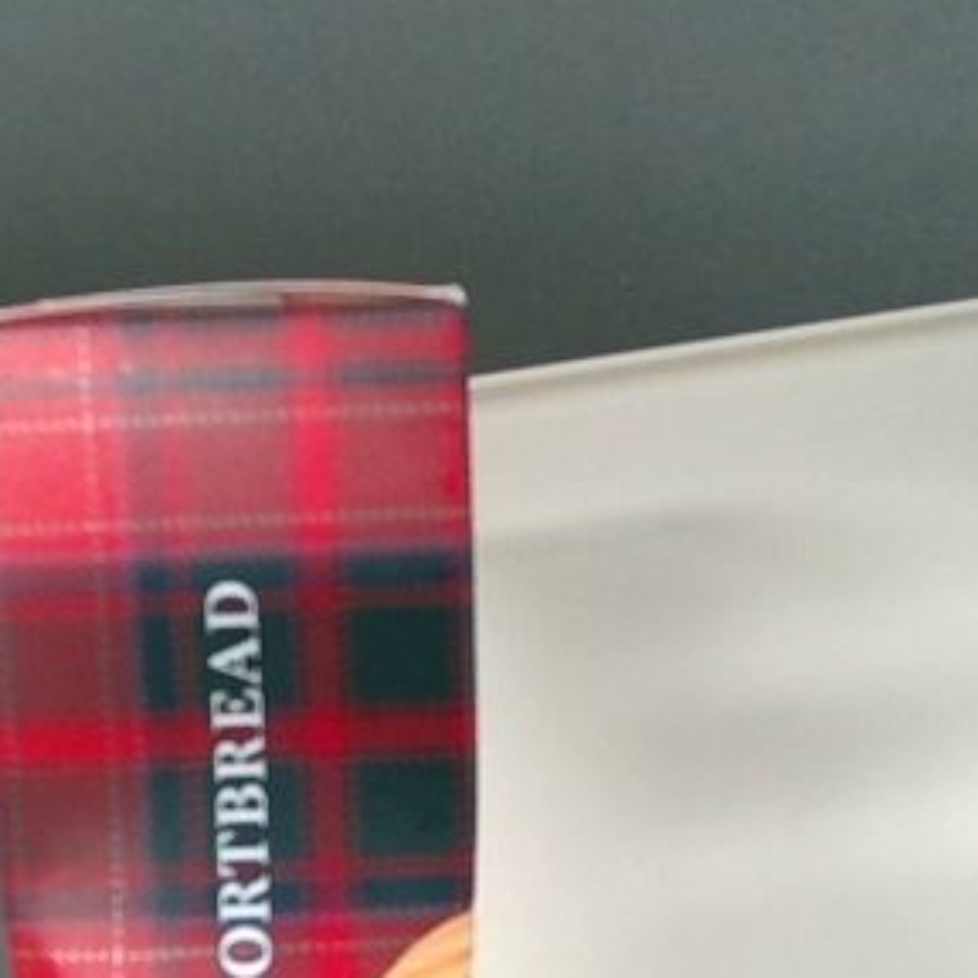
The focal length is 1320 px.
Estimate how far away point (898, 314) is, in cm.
36.4
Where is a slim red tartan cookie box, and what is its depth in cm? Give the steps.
Position in the image: (215, 477)
Edge pixels: (5, 891), (470, 877)
Apparent size = √((470 - 5)² + (891 - 877)²) = 465 px
True size ≈ 3.6 cm
Distance from the camera = focal length · true size / apparent size = 1320 · 3.6 / 465 = 10.2 cm
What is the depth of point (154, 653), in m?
0.098
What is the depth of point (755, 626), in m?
0.369
